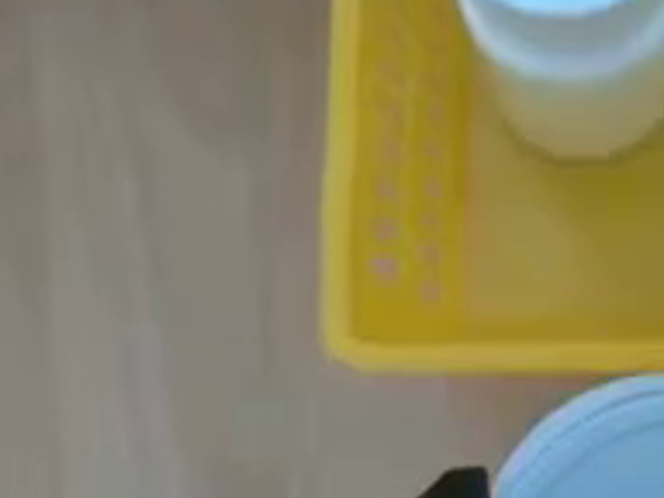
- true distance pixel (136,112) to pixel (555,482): 187 mm
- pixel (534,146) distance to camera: 228 mm
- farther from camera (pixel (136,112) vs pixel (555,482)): pixel (136,112)
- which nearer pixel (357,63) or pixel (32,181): pixel (357,63)
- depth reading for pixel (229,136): 254 mm
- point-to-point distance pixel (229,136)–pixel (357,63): 77 mm
